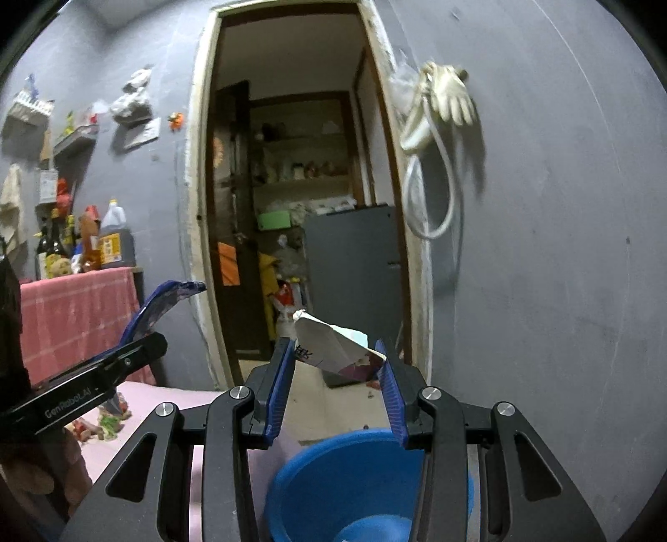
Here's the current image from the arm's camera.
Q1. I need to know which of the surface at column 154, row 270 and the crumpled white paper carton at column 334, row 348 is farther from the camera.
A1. the surface at column 154, row 270

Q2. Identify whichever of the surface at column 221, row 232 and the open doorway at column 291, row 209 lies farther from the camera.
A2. the open doorway at column 291, row 209

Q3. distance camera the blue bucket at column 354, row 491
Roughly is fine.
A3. about 0.36 m

